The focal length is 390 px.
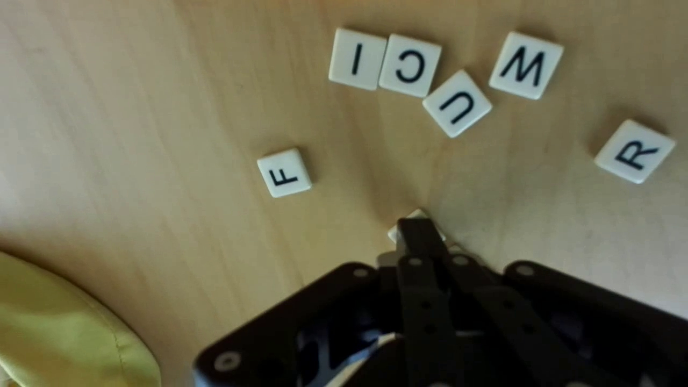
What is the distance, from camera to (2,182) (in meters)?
0.197

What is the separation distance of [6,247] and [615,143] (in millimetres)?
296

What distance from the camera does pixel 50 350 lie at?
7.47 inches

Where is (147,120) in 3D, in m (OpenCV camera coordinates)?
(-0.085, -0.033, 0.170)

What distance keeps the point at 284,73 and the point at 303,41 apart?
1.4 centimetres

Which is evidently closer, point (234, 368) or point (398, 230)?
point (234, 368)

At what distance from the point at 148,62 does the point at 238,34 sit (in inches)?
1.61

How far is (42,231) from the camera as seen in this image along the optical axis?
20.7cm

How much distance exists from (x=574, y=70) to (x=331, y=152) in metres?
0.093

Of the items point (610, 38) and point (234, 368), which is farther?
point (610, 38)

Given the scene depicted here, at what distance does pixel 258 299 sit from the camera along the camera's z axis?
20.5 centimetres

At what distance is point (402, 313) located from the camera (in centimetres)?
9.5

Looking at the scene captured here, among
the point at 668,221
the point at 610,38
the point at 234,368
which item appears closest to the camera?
the point at 234,368

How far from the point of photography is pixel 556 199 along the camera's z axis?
158mm

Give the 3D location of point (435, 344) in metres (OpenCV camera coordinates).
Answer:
(0.019, 0.031, 0.083)

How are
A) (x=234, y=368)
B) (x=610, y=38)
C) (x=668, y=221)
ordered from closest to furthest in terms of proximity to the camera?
(x=234, y=368) → (x=610, y=38) → (x=668, y=221)

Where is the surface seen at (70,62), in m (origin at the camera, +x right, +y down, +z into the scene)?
(-0.114, -0.056, 0.164)

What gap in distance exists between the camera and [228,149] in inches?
6.68

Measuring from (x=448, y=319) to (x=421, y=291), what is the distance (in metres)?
0.013

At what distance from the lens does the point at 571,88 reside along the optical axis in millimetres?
139

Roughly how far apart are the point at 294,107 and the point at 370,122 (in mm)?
31

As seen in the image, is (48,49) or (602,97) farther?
(48,49)

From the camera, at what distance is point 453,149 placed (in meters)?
0.155
